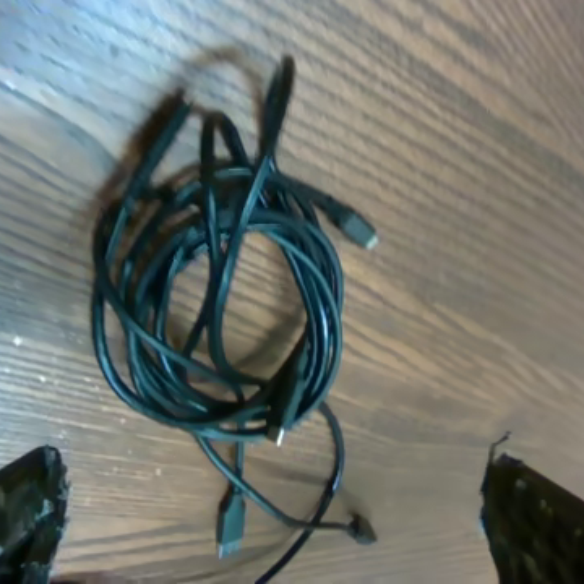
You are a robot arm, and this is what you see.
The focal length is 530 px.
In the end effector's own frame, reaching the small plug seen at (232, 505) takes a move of 2.6 centimetres left, 15.2 centimetres down and 13.0 centimetres forward.
